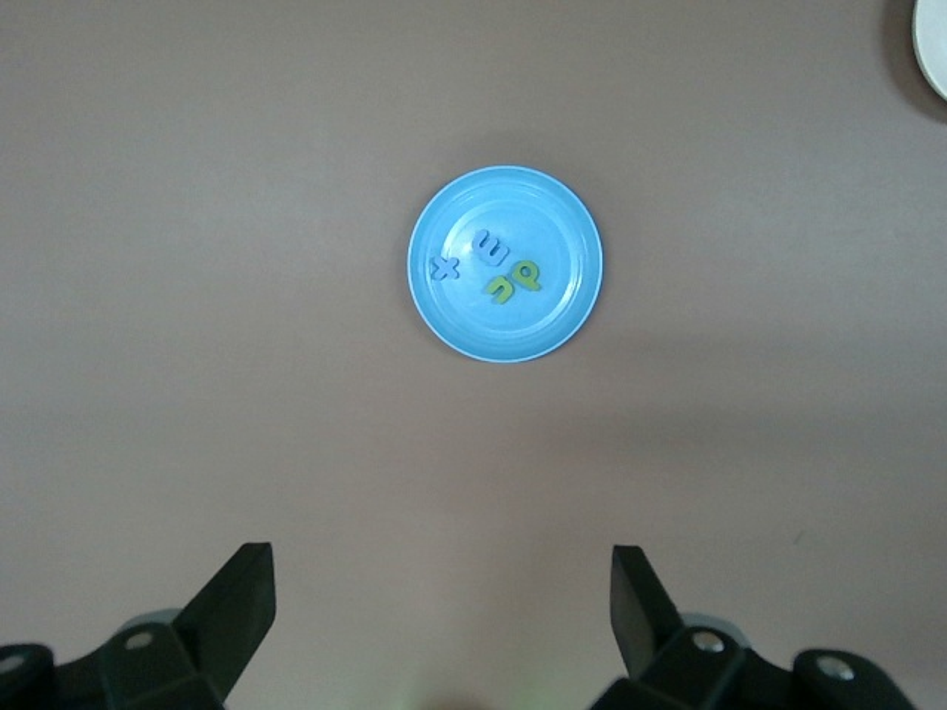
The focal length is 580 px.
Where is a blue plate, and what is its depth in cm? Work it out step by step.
Position in the image: (503, 326)
Edge pixels: (505, 166), (505, 363)
Span in the image = 363 - 166 = 197 px
Real span ≈ 20.0 cm
Depth = focal length * real span / span in the image = 580 * 20.0 / 197 = 58.9 cm
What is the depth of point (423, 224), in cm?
58.7
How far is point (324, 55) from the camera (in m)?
0.583
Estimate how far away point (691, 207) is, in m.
0.595
